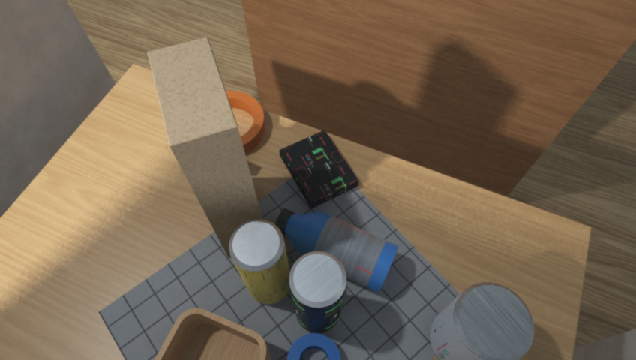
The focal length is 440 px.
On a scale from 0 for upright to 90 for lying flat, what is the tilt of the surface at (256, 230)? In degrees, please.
90 deg
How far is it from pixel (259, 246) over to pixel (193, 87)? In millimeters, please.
157 mm
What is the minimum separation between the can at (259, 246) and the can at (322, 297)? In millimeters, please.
14 mm
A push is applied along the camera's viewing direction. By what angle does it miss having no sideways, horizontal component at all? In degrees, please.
29 deg
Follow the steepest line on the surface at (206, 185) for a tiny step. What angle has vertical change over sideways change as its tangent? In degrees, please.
90 deg
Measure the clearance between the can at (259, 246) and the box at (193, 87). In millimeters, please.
22 mm
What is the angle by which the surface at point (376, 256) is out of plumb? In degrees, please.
83 deg
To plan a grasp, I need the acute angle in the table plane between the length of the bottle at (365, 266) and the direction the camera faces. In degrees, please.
64 deg
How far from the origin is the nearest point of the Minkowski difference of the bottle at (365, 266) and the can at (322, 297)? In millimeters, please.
17 mm
